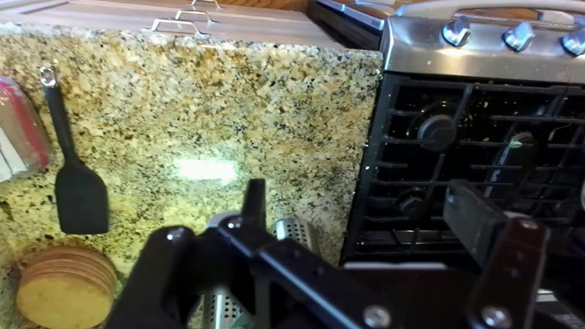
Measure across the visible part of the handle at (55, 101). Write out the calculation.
Actual size: about 16.8 cm
Edges: (45, 67), (72, 159)
Size in pixels = sqrt((72 - 45)^2 + (159 - 67)^2) = 96 px
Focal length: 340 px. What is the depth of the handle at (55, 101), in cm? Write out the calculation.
Depth = focal length * actual size / size in pixels = 340 * 16.8 / 96 = 59.5 cm
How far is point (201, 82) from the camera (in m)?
0.593
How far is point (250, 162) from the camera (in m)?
0.688
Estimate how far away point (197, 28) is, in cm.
69.5
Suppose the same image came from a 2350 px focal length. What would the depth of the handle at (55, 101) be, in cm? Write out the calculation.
Depth = focal length * actual size / size in pixels = 2350 * 16.8 / 96 = 411.2 cm
